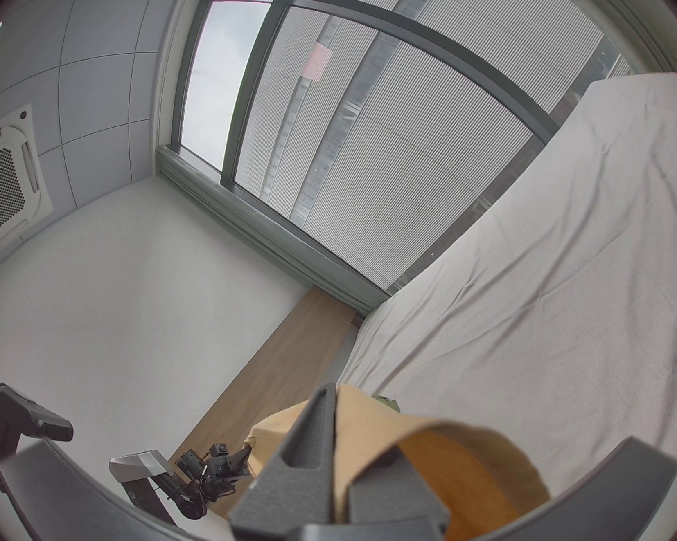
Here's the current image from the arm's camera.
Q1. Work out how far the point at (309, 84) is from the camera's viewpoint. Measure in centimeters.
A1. 100.7 cm

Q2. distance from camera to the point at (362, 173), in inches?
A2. 46.7 in

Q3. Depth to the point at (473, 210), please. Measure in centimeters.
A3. 100.8 cm

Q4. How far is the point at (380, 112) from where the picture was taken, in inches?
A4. 38.0 in

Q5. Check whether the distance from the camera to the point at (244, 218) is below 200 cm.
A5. yes

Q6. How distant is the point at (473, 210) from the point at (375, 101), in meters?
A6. 0.786 m

